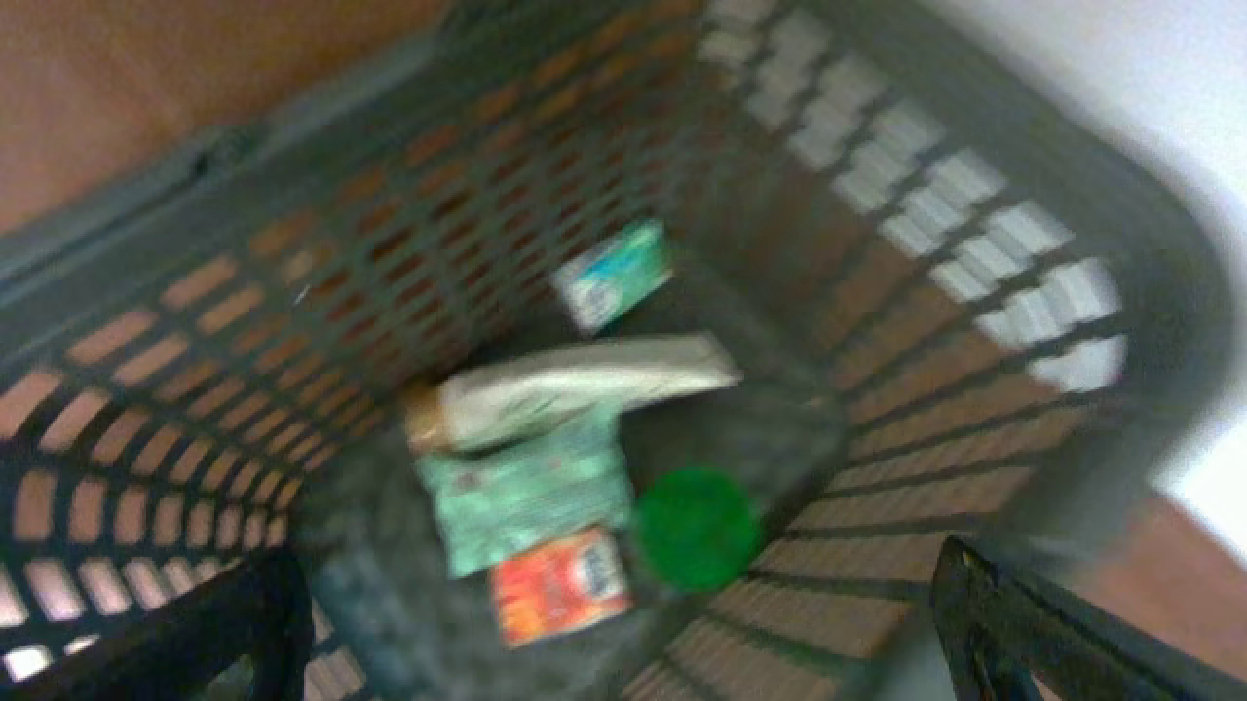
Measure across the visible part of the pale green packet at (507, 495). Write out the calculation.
Physical size ≈ 12.7 cm
Edges: (436, 518), (622, 460)
Apparent size = sqrt((622 - 436)^2 + (518 - 460)^2) = 195 px
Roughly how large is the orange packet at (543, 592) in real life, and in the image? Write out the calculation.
Physical size ≈ 8.0 cm
Edges: (497, 608), (621, 567)
Apparent size = sqrt((621 - 497)^2 + (608 - 567)^2) = 131 px
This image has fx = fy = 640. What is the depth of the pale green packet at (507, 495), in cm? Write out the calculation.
Distance from the camera = focal length * physical size / apparent size = 640 * 12.7 / 195 = 41.7 cm
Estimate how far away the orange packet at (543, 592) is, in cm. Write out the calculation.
Distance from the camera = focal length * physical size / apparent size = 640 * 8.0 / 131 = 39.1 cm
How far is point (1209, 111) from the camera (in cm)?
32.7
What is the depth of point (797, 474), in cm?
44.4
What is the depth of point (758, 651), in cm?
27.7
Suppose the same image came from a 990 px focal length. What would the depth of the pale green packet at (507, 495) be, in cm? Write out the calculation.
Distance from the camera = focal length * physical size / apparent size = 990 * 12.7 / 195 = 64.5 cm
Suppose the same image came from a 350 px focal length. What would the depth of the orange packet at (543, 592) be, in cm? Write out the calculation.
Distance from the camera = focal length * physical size / apparent size = 350 * 8.0 / 131 = 21.4 cm
